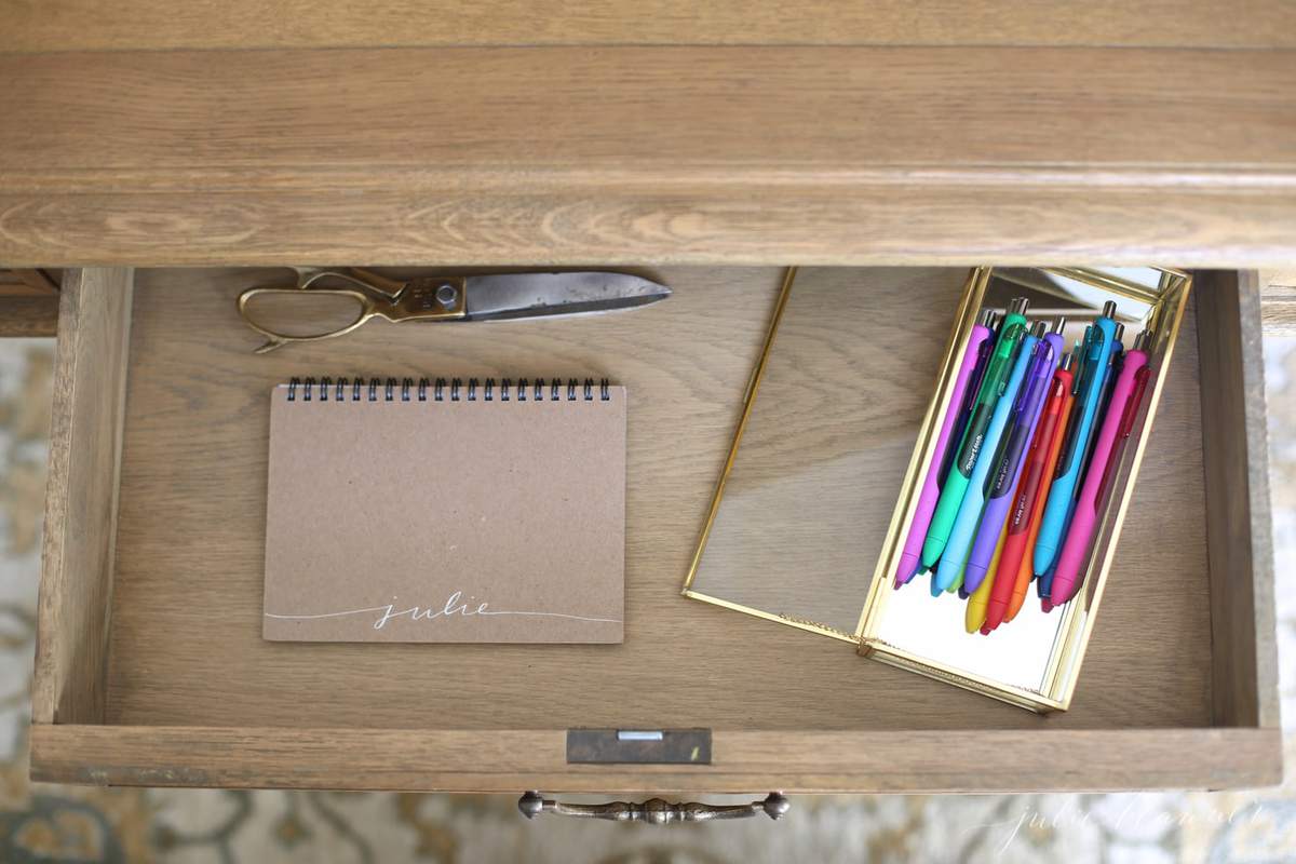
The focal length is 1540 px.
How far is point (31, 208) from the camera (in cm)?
64.3
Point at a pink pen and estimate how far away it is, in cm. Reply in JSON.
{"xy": [942, 447], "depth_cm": 73.6}
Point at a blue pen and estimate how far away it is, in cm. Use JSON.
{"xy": [1074, 446], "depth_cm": 73.1}
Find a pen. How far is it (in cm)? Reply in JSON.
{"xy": [1030, 502], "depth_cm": 73.1}
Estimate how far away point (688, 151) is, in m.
0.63
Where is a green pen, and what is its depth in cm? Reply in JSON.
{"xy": [974, 432], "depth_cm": 73.5}
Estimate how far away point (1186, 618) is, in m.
0.73
